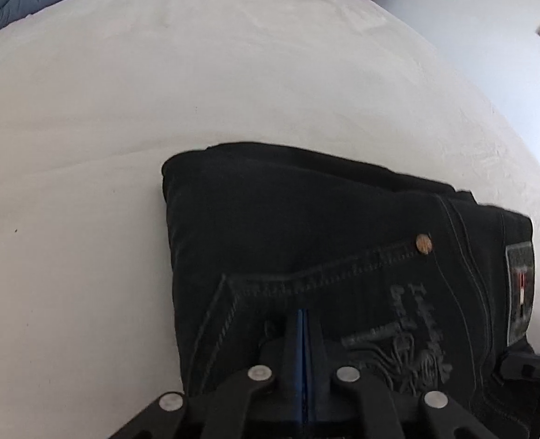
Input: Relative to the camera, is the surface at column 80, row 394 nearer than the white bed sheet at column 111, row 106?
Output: yes
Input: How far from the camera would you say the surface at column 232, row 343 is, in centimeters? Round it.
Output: About 11 centimeters.
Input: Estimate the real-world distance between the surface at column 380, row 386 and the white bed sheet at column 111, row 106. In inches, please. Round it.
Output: The distance is about 10 inches.
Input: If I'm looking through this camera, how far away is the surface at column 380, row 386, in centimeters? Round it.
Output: Its depth is about 7 centimeters.
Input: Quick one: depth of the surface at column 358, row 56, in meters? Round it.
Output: 0.35 meters or so.
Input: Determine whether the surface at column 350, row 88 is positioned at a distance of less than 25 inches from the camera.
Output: yes
